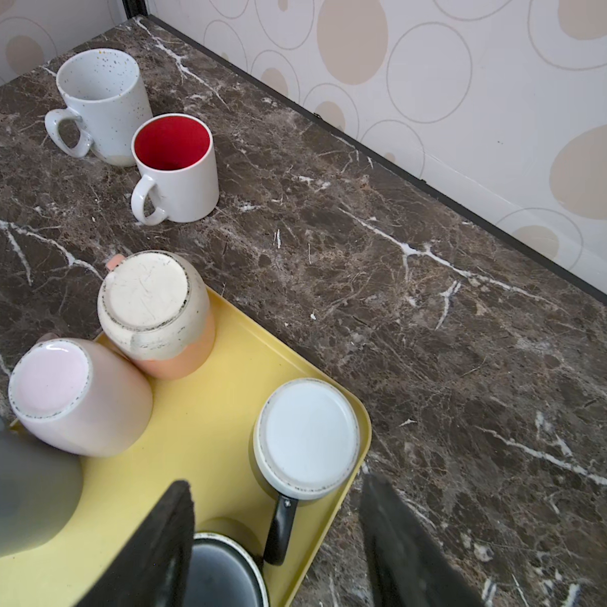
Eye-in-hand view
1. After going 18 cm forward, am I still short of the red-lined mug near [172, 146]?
yes
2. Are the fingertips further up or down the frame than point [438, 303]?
down
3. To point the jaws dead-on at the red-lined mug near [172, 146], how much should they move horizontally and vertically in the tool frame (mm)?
120 to the left / 59 up
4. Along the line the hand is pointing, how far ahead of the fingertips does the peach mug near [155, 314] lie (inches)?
6.7
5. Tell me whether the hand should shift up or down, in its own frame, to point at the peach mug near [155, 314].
down
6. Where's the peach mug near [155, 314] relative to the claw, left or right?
left
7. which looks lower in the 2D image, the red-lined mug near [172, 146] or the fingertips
the fingertips
